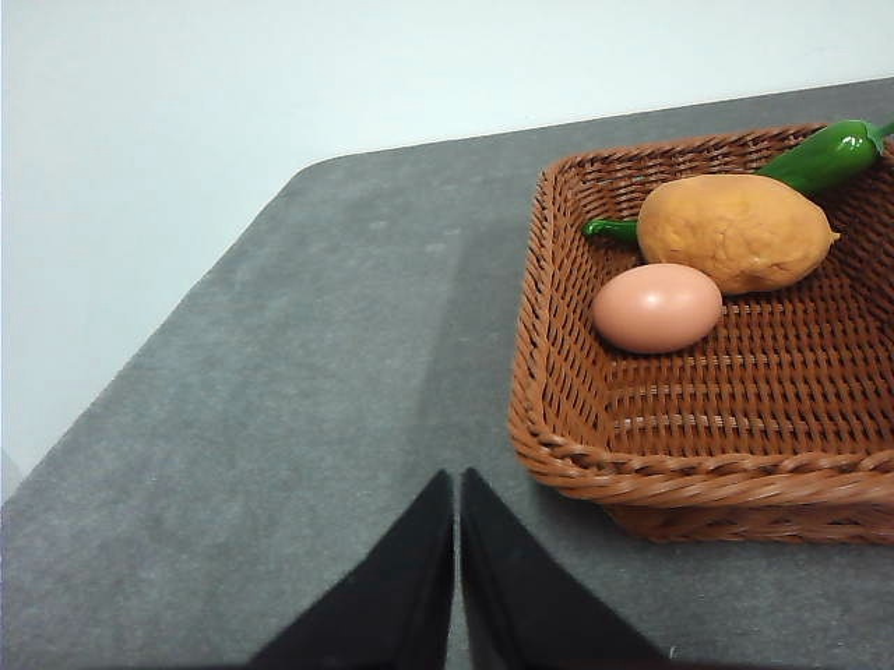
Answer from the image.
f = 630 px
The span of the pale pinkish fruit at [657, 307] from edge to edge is 0.060 m.
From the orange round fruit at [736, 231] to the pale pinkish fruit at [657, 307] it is 0.059 m.
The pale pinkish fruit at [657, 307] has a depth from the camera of 0.292 m.
